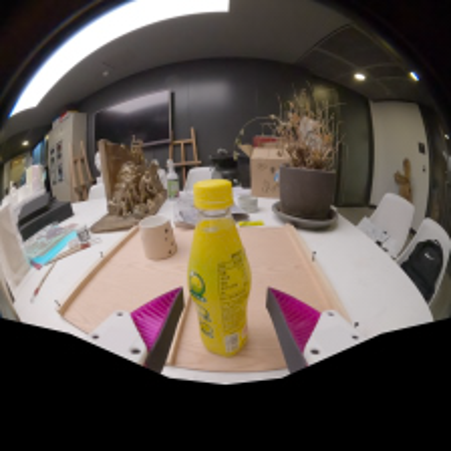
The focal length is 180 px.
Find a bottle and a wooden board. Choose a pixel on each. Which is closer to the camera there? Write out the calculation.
Bottle: at (218, 266), depth ≈ 14.1 cm
Wooden board: at (278, 258), depth ≈ 41.9 cm
Compare the depths: 14.1 < 41.9
Answer: bottle
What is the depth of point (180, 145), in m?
2.398
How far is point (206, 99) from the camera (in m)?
2.136
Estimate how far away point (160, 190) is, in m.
0.994
